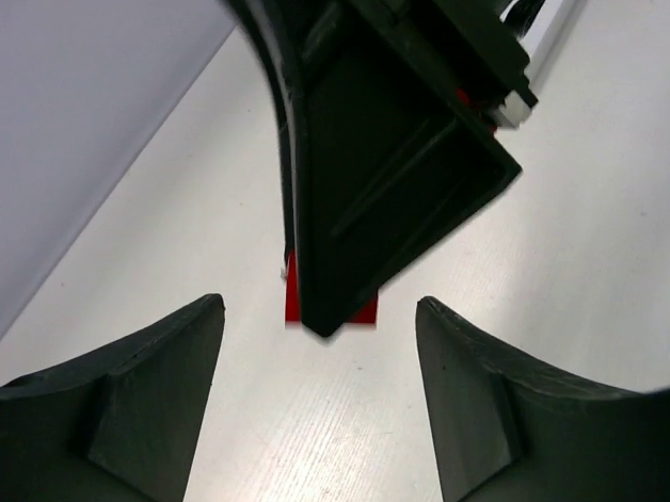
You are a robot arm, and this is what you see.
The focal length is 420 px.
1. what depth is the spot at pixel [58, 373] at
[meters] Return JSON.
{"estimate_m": 0.078}
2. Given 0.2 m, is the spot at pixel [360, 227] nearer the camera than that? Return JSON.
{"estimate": true}
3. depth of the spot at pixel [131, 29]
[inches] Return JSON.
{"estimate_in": 22.2}
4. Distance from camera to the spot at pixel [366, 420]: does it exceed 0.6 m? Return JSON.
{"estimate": false}
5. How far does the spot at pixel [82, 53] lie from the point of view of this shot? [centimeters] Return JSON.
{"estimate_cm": 52.3}
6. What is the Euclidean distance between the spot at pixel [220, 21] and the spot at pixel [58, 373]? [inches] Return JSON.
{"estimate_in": 28.8}
